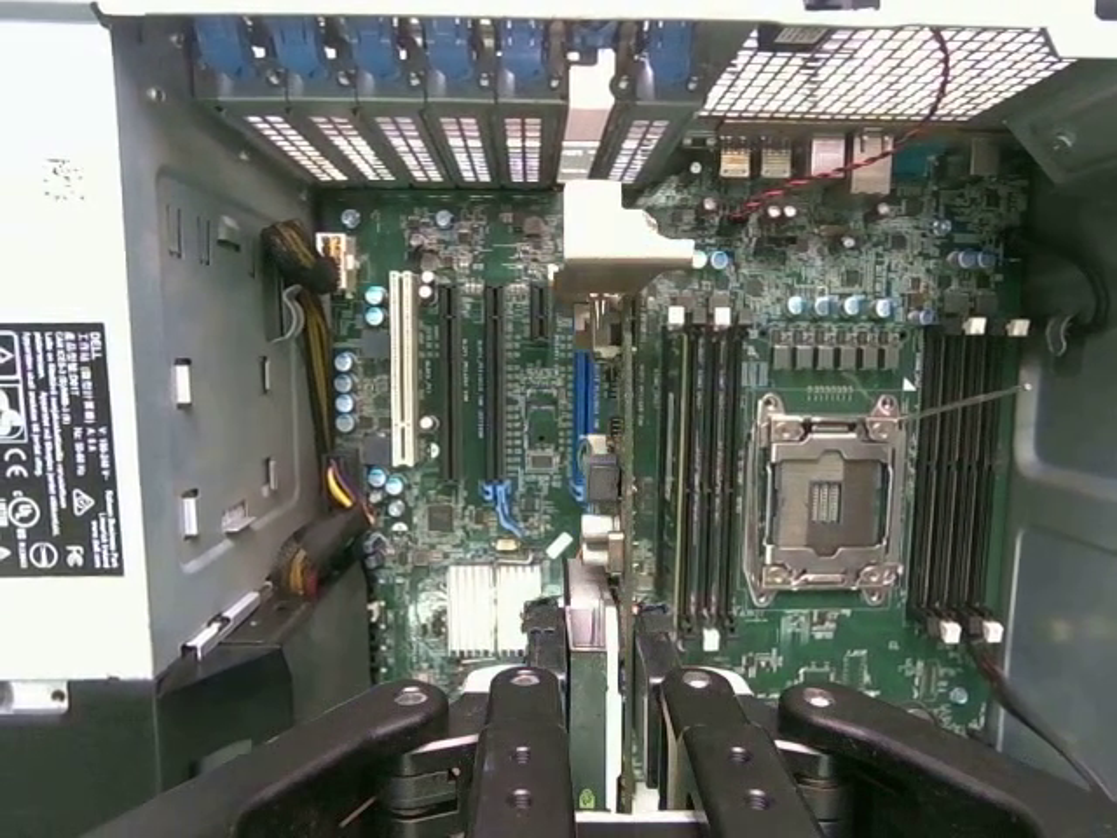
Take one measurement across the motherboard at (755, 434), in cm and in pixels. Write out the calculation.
Actual size ≈ 31.6 cm
Endpoints: (338, 429), (1008, 438)
Size in pixels = √((1008 - 338)² + (438 - 429)²) = 670 px
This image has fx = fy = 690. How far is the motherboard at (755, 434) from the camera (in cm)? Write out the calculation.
Distance = focal length · actual size / size in pixels = 690 · 31.6 / 670 = 32.5 cm
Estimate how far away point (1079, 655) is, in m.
0.29
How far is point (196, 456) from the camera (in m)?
0.20
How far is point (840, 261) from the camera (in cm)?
31.5
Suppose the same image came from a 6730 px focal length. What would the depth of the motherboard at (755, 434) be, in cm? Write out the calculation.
Distance = focal length · actual size / size in pixels = 6730 · 31.6 / 670 = 317.4 cm
